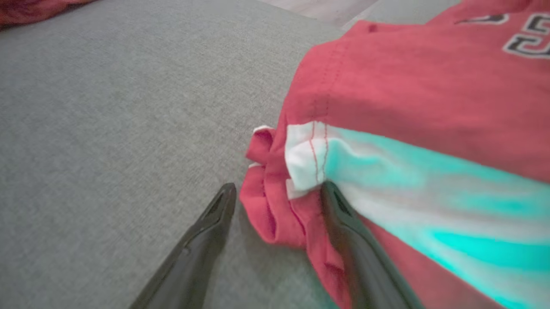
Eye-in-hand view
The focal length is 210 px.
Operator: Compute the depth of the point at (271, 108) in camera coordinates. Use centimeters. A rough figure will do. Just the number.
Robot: 13
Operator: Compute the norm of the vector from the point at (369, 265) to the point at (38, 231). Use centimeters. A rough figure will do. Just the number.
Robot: 13
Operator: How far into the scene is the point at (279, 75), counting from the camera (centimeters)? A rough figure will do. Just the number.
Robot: 15
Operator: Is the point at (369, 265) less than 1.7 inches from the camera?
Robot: No.
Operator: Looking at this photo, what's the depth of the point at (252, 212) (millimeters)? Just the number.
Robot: 86
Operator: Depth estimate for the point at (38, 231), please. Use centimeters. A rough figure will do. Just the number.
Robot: 9
